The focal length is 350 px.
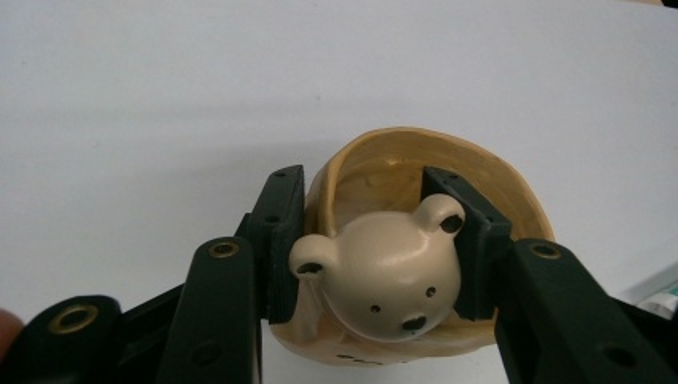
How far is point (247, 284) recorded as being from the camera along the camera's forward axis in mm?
64

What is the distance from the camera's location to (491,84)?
26.7cm

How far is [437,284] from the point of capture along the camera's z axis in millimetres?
80

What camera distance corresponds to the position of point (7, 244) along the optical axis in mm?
150

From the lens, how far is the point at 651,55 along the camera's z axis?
0.344 meters

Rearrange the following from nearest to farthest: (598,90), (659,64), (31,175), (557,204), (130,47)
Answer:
(31,175), (130,47), (557,204), (598,90), (659,64)

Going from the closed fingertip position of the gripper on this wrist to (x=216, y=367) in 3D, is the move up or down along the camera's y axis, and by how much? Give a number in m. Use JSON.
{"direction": "down", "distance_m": 0.017}

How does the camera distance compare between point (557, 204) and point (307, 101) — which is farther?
point (557, 204)

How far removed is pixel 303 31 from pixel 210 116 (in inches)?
3.54

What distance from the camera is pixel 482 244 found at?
0.080 metres

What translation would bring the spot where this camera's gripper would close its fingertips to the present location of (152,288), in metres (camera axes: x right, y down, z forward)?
(-0.095, 0.037, 0.046)

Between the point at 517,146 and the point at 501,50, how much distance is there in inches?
3.48

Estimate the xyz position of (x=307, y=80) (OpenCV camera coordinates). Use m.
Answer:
(-0.020, -0.071, 0.221)

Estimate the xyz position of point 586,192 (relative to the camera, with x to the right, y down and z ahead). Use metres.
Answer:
(0.185, 0.000, 0.258)

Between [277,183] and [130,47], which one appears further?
[130,47]

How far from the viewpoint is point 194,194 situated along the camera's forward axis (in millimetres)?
178

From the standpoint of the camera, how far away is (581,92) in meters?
0.295

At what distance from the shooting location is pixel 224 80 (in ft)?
0.671

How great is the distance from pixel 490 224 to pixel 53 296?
17.6 centimetres

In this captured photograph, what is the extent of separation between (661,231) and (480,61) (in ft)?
0.632

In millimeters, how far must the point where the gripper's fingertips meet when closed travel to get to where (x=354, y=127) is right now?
116

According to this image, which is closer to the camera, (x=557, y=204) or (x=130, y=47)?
(x=130, y=47)

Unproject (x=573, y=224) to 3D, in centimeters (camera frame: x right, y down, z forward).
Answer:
(16.6, 2.3, 24.4)

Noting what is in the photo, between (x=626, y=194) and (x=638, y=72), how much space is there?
14.2 cm

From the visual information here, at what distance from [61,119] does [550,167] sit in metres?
0.308

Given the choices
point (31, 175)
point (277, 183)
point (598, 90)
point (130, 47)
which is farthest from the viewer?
point (598, 90)

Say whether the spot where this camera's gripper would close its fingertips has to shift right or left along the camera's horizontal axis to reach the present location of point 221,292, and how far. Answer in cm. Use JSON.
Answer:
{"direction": "left", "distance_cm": 3.1}
